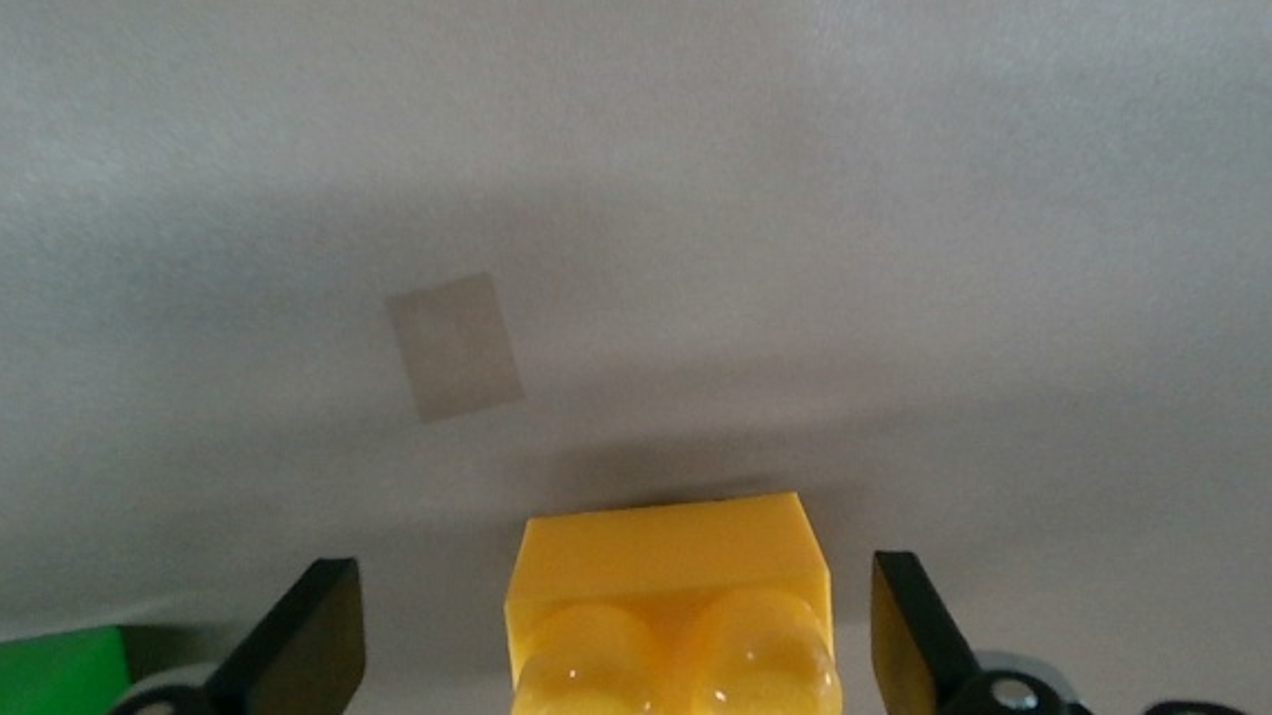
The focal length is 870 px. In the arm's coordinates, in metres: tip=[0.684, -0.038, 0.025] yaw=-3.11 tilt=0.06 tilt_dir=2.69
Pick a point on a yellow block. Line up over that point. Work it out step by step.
Yellow block: pixel (664, 618)
Spot straight below the gripper: (621, 555)
Gap right in the image ≈ 0.008 m
Gap up in the image ≈ -0.008 m
Image right, in the arm's axes = (cos(yaw), sin(yaw)) = (cos(-3.11), sin(-3.11)) = (-1.000, -0.032)
Image up, in the arm's axes = (-sin(yaw), cos(yaw)) = (0.032, -1.000)
Move = gap right × image right + gap up × image up = 0.008 × (-1.000, -0.032) + (-0.008) × (0.032, -1.000) = (-0.008, 0.008) m
Target = tip + move = (0.684, -0.038) + (-0.008, 0.008) = (0.676, -0.030) m
Distance to move = √((-0.008)² + 0.008²) = 0.011 m
Lined up before the move (within 0.02 m)? 0.011 < 0.02, so yes
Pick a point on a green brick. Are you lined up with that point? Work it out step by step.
Green brick: pixel (32, 689)
Spot straight below the gripper: (621, 555)
Gap right in the image ≈ -0.120 m
Gap up in the image ≈ -0.025 m
Image right, in the arm's axes = (cos(yaw), sin(yaw)) = (cos(-3.11), sin(-3.11)) = (-1.000, -0.032)
Image up, in the arm's axes = (-sin(yaw), cos(yaw)) = (0.032, -1.000)
Move = gap right × image right + gap up × image up = -0.120 × (-1.000, -0.032) + (-0.025) × (0.032, -1.000) = (0.119, 0.029) m
Target = tip + move = (0.684, -0.038) + (0.119, 0.029) = (0.803, -0.009) m
Distance to move = √(0.119² + 0.029²) = 0.122 m
Lined up (within 0.02 m)? 0.122 ≥ 0.02, so no
